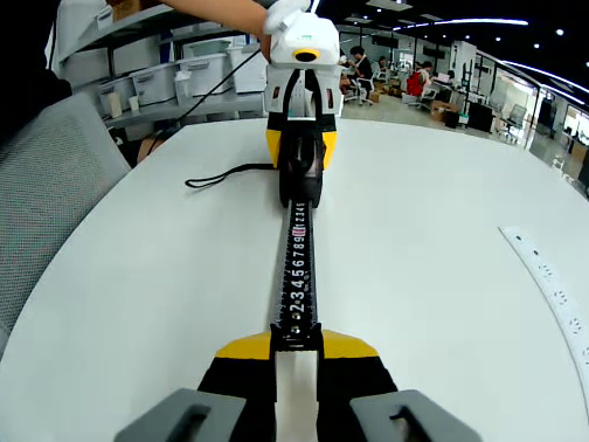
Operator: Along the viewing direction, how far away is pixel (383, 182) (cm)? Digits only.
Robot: 32.5
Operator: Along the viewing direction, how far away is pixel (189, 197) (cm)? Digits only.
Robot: 29.7
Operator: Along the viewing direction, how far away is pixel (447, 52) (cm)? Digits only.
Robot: 426.2
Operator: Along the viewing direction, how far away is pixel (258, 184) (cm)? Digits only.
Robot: 31.9
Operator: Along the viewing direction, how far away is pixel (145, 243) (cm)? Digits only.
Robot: 22.5
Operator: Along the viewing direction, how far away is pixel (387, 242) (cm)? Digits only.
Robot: 23.0
